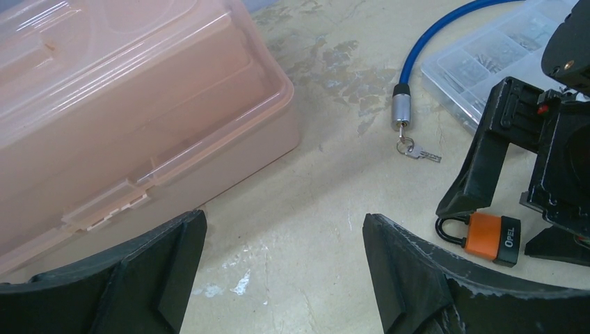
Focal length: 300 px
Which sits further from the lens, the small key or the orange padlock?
The small key
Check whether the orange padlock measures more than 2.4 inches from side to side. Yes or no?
No
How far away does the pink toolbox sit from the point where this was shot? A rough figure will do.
9 inches
